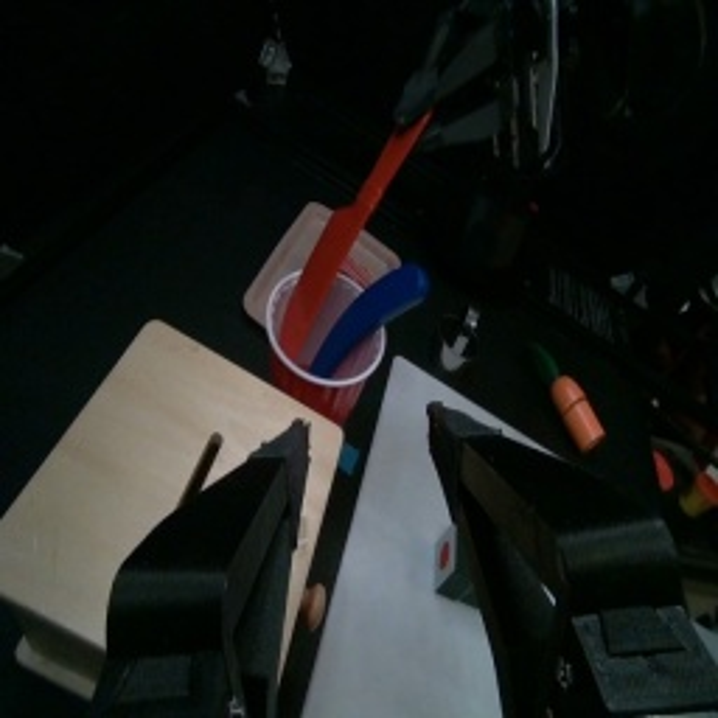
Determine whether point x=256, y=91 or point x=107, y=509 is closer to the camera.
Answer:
point x=107, y=509
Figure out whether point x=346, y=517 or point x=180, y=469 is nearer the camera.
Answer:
point x=180, y=469
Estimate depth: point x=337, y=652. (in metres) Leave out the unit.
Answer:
0.353
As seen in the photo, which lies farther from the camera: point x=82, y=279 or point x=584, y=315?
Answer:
point x=584, y=315
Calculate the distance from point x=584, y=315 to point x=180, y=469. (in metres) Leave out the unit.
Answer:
0.693
